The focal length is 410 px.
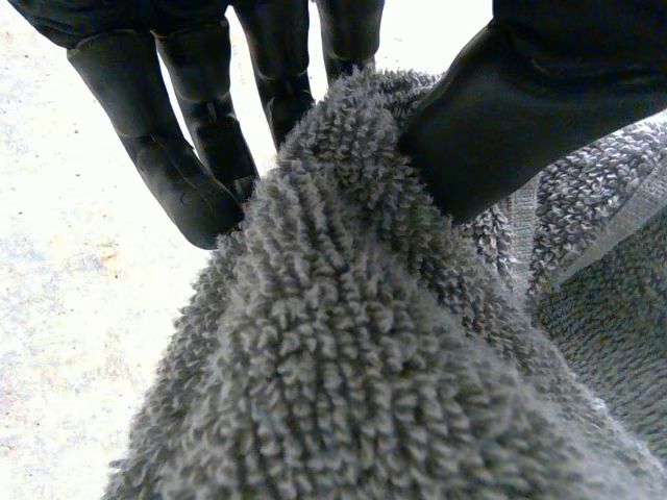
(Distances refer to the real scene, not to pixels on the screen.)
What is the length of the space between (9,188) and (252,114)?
33.2cm

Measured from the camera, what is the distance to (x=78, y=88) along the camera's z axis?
21.95 inches

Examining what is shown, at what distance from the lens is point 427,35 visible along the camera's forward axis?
629 mm

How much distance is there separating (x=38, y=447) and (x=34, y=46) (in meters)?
0.523

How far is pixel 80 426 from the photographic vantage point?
51.1 cm

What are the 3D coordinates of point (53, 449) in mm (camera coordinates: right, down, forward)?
(-346, 242, 499)

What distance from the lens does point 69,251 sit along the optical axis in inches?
20.97

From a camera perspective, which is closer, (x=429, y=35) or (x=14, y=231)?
(x=14, y=231)

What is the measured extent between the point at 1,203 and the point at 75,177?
9.0 centimetres

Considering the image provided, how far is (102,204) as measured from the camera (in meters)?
0.553

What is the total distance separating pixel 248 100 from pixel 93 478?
0.548 metres

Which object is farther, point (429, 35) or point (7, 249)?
point (429, 35)

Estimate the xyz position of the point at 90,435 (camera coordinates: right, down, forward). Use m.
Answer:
(-0.309, 0.231, 0.512)

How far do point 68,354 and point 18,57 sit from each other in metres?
0.400

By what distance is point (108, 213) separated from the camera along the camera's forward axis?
21.79 inches

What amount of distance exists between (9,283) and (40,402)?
0.153m

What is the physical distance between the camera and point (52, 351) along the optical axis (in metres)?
0.512

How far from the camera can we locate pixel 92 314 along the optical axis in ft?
1.744

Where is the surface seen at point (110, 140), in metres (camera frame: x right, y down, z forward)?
(-0.311, -0.158, 0.565)

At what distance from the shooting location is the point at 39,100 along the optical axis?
0.544 meters
